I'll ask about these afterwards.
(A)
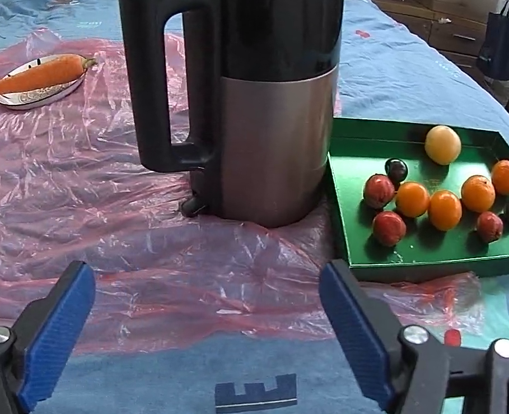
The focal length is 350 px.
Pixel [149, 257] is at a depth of 29.8 centimeters.
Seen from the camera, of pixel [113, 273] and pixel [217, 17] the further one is pixel [113, 273].
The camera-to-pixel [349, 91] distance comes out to 51.5 centimeters.
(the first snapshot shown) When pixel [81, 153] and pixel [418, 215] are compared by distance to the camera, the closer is pixel [418, 215].
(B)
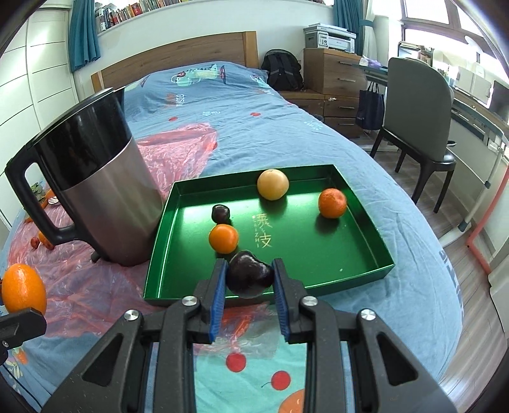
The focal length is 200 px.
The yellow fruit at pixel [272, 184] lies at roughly 30.1 centimeters from the camera.
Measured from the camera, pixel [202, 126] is 60.2 centimeters away.
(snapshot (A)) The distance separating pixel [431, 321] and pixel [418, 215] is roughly 11.4 centimeters.
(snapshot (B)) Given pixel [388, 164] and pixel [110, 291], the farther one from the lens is pixel [388, 164].
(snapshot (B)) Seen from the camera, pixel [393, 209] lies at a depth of 26.6 centimeters.
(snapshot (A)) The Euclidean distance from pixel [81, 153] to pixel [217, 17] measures 27.4 centimeters.
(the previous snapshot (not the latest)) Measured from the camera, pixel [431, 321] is 26.0 centimeters away.
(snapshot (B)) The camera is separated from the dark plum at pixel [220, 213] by 28.3 centimeters.
